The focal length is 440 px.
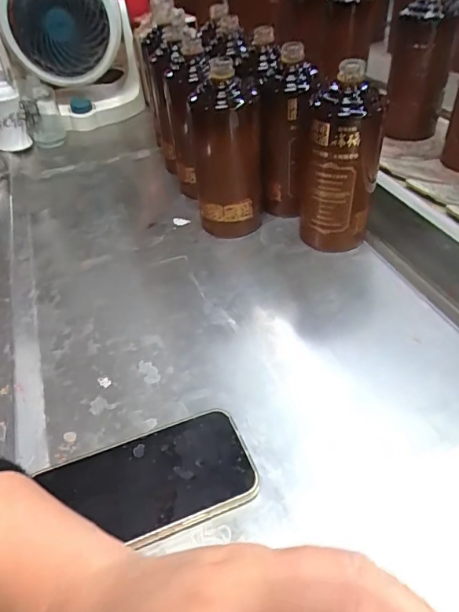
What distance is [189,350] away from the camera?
1.375ft

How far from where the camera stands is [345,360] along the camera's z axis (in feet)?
1.337

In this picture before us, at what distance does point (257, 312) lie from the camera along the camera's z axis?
45.7 centimetres

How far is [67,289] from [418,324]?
0.379m

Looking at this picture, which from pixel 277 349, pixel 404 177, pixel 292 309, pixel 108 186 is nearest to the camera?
pixel 277 349

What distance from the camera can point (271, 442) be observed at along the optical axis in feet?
1.130

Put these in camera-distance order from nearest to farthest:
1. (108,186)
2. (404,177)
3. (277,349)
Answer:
(277,349), (404,177), (108,186)

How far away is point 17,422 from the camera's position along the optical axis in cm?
36.2

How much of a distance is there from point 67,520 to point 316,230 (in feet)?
1.304

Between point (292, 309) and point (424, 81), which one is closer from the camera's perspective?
point (292, 309)

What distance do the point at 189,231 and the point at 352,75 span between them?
260 mm

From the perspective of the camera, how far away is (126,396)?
0.380m

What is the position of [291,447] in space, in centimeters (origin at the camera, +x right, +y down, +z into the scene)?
(4.9, 11.0, 34.3)

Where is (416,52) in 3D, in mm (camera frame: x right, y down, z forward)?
(248, -336, 584)

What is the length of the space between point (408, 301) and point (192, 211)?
0.966 feet

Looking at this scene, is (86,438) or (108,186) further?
(108,186)

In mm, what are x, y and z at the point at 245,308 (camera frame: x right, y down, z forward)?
(17, 3, 462)

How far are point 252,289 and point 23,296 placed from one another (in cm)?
24.2

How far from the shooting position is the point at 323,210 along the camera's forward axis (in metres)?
0.493

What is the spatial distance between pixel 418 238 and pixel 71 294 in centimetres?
40.1

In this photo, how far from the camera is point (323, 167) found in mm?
459

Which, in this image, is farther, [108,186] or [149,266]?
[108,186]

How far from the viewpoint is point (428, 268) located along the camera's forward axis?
0.504 m
